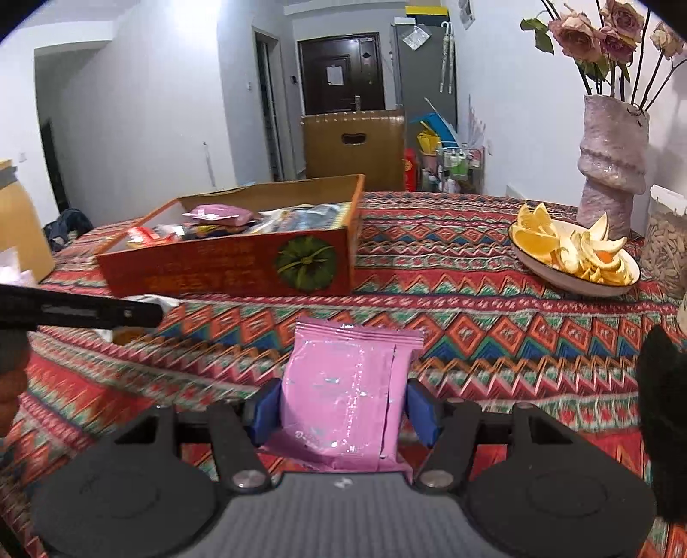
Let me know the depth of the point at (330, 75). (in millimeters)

3662

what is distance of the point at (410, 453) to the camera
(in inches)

6.5

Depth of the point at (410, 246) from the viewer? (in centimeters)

38.7

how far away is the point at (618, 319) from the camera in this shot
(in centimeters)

23.0

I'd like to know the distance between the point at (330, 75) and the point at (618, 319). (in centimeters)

483.1

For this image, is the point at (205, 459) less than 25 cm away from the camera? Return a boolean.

true

